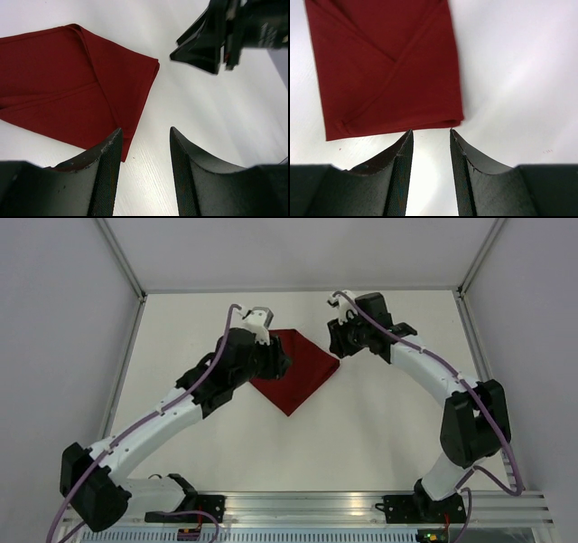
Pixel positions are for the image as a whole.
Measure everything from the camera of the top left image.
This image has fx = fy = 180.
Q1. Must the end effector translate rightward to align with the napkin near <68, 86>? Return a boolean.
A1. False

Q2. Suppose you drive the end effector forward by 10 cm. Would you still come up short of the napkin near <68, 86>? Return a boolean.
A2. True

